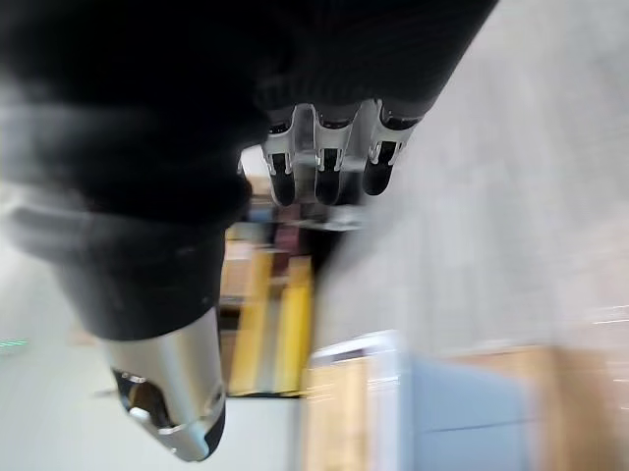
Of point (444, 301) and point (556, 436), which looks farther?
point (444, 301)

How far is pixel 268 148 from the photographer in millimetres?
128

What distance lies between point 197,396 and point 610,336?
73.9cm

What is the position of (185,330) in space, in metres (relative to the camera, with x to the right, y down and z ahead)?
(-0.035, 0.024, 0.085)

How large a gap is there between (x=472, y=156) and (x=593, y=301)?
553 mm

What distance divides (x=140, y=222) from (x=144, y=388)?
0.063 m

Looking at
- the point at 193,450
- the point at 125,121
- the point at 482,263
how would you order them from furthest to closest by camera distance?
the point at 482,263 > the point at 193,450 > the point at 125,121

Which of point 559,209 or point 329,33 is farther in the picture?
point 559,209

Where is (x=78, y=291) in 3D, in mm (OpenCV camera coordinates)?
(-53, 11, 69)

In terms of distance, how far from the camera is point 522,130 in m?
0.776

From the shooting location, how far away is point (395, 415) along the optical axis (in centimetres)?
41.1

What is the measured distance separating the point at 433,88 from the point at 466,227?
99.5 cm

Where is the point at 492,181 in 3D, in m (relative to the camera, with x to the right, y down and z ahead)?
(0.532, -0.186, 0.860)

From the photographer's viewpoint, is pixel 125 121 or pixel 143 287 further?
pixel 143 287

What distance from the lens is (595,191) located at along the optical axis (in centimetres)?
59.0

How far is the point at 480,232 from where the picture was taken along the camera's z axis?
89.5 cm

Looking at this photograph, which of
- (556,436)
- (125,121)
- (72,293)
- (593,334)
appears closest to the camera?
(125,121)

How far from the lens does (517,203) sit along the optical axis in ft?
2.531

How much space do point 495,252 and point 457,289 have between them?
0.194m

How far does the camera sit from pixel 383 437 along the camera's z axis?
1.300 ft

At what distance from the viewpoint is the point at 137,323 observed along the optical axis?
7.6 cm

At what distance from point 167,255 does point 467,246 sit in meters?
1.030

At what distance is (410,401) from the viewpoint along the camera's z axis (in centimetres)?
43.2
